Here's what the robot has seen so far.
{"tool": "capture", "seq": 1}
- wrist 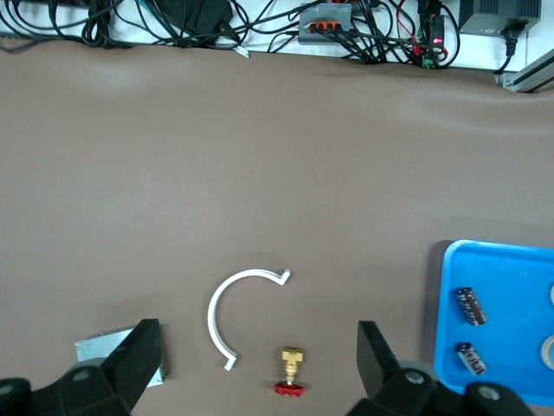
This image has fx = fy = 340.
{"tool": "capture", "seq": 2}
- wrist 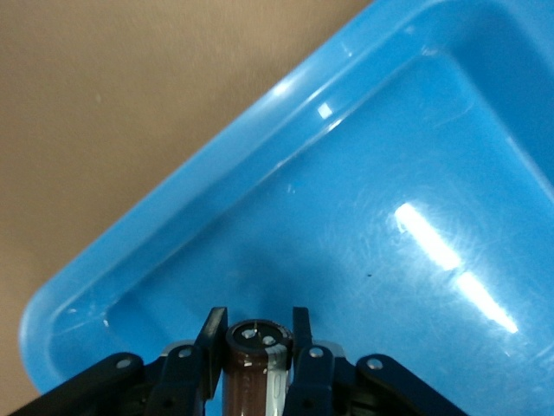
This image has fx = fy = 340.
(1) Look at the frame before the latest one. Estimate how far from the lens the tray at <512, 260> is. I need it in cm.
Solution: 60.7
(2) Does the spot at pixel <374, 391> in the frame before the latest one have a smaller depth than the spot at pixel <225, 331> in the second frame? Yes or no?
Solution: Yes.
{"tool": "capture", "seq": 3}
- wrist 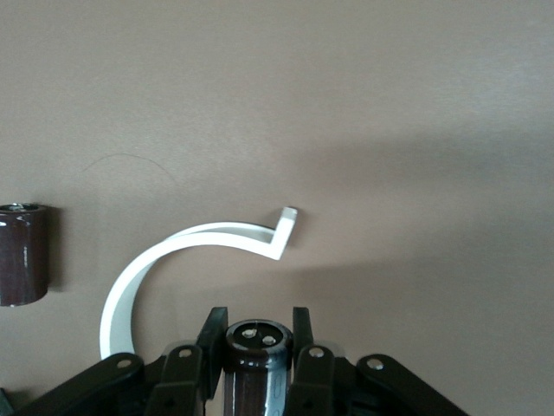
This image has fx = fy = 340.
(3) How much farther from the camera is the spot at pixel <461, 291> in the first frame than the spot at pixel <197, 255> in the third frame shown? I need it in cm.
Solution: 36.2
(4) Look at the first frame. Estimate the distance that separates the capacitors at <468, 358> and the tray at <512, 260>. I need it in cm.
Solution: 19.4
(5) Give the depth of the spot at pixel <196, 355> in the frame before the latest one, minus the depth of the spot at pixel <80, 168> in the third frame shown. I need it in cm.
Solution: -10.4
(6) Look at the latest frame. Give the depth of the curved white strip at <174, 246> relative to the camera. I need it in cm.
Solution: 19.5
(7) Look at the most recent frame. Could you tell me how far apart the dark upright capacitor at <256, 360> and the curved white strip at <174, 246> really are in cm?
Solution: 9.5
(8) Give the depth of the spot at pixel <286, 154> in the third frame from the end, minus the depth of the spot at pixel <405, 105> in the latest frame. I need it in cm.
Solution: 42.7
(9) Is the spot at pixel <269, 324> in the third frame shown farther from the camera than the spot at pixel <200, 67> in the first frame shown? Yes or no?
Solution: No.
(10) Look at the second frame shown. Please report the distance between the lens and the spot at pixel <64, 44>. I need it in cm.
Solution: 16.2
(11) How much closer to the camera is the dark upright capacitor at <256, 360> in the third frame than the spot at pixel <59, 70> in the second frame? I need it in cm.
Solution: 4.1
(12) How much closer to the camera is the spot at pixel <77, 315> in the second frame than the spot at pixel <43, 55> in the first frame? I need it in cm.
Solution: 47.2
